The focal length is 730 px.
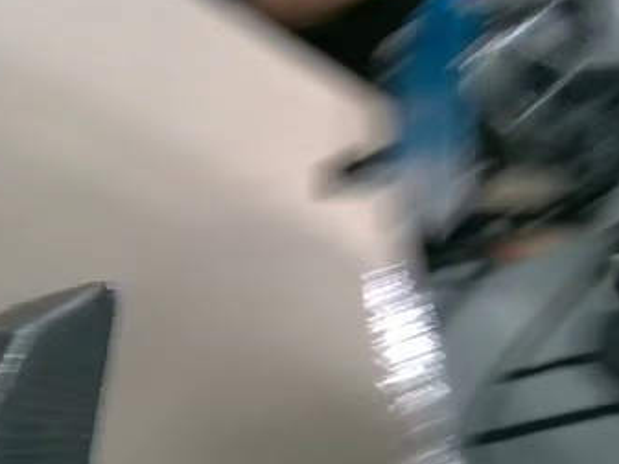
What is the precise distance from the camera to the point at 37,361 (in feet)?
0.236

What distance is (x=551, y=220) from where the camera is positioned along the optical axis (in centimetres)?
18.8

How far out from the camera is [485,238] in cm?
19.5

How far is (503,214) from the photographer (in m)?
0.191

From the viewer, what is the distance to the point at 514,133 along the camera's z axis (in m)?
0.185

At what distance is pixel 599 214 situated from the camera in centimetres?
18.8

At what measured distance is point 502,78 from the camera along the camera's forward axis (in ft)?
0.602
